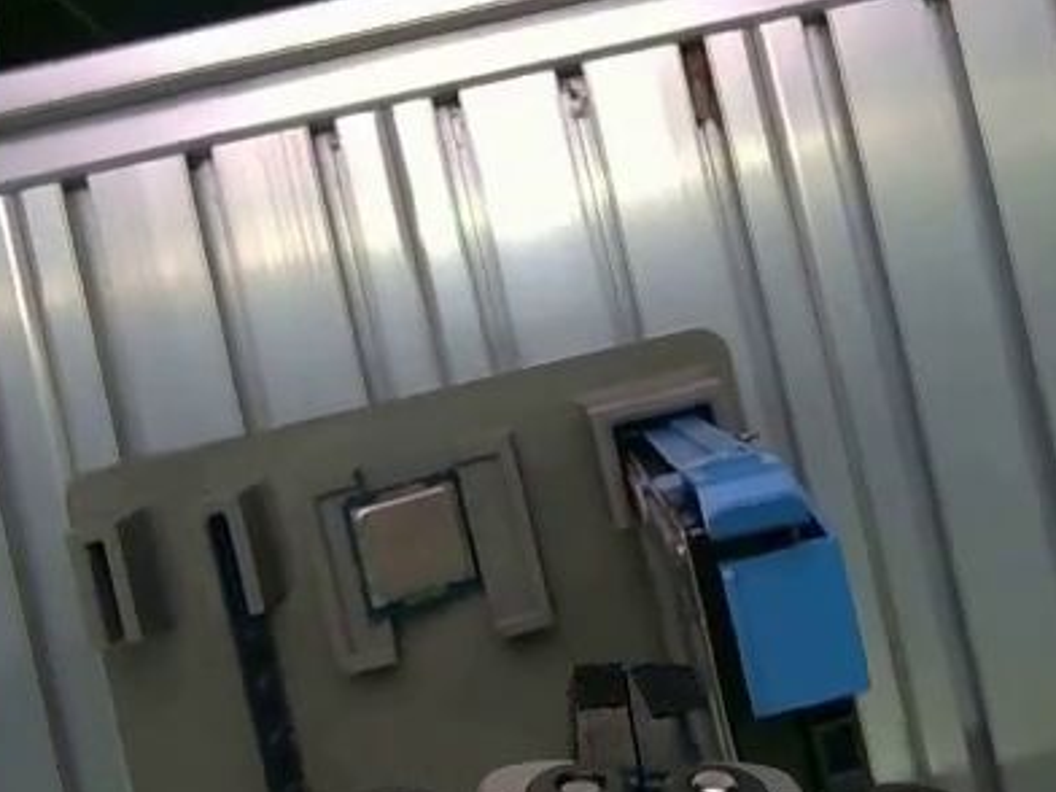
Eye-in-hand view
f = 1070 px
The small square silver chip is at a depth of 12 inches.
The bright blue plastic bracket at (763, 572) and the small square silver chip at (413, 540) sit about 6 inches from each other.
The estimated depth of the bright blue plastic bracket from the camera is 7 inches.
